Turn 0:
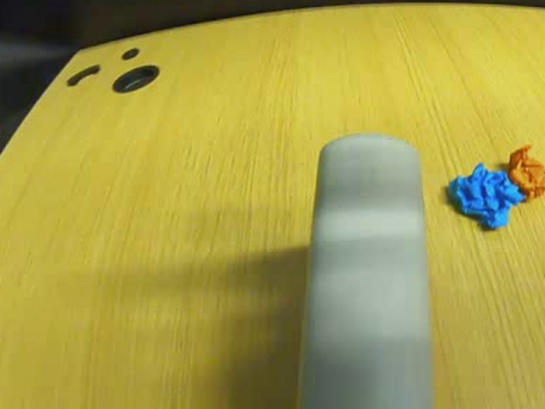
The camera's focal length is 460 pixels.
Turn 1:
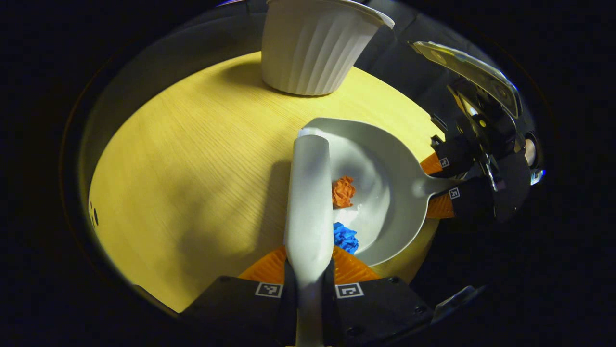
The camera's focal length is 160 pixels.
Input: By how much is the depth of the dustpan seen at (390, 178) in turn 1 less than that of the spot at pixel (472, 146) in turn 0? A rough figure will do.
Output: 0.08 metres
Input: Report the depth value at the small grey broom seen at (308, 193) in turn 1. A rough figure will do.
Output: 0.12 metres
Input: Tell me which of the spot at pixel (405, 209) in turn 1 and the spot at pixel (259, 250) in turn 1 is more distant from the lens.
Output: The spot at pixel (405, 209) in turn 1
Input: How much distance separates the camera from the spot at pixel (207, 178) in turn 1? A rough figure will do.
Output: 0.19 metres
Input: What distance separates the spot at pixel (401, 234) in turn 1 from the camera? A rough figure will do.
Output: 0.18 metres
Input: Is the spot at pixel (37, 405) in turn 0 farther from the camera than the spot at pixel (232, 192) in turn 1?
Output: Yep
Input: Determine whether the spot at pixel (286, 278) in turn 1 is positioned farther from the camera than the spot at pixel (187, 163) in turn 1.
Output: Nope
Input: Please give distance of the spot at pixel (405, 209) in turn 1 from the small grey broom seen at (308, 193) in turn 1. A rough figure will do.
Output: 0.18 metres
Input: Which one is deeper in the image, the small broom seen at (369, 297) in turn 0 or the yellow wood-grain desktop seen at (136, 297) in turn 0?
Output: The yellow wood-grain desktop
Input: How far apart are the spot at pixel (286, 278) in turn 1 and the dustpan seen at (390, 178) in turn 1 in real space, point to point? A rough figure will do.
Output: 0.22 metres
